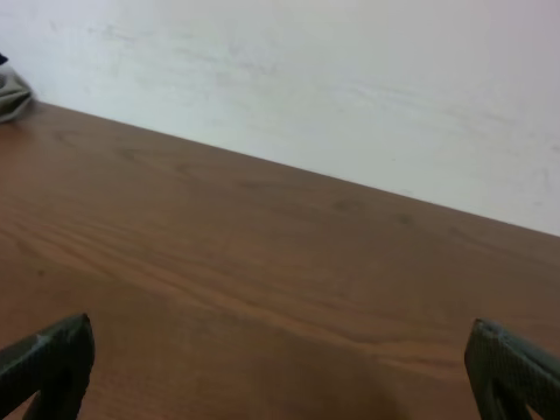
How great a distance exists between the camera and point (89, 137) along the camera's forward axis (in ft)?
1.894

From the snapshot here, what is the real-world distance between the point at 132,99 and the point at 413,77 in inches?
17.40

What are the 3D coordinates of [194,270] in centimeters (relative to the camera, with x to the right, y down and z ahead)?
(-8.3, 5.8, 36.6)

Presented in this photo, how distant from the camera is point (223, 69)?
570 mm

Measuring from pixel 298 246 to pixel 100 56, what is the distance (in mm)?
458

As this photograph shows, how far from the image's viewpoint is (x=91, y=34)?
0.592m

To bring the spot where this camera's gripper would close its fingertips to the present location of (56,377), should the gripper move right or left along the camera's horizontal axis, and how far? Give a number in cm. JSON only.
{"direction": "left", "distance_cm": 4.8}

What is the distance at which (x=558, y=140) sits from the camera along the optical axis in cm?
50.8

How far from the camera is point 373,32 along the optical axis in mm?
502

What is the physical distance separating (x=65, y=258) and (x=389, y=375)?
0.986 ft

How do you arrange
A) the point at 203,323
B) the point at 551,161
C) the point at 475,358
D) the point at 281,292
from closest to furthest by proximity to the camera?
the point at 475,358
the point at 203,323
the point at 281,292
the point at 551,161

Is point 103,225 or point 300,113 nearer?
point 103,225

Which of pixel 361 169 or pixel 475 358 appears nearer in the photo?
pixel 475 358

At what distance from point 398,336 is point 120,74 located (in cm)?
56.5

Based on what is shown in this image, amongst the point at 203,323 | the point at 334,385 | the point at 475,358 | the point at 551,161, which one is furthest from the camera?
the point at 551,161

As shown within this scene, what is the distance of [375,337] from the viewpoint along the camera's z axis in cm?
33.2

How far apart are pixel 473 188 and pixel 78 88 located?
659 millimetres

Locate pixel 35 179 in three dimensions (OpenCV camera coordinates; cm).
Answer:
(-29.4, -3.7, 45.2)

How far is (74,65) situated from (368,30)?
0.475 m

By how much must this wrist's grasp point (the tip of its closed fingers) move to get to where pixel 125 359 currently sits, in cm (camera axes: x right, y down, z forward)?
(-11.1, 7.3, 17.6)

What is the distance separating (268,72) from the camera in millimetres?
556

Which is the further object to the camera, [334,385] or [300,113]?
[300,113]

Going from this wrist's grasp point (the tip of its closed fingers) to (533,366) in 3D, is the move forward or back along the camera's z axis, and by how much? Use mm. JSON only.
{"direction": "back", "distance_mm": 24}

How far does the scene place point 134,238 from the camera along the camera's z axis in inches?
15.35

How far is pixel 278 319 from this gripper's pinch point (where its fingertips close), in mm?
244

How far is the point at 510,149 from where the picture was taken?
527 mm

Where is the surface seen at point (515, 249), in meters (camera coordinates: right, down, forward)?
(0.320, 0.053, 0.512)
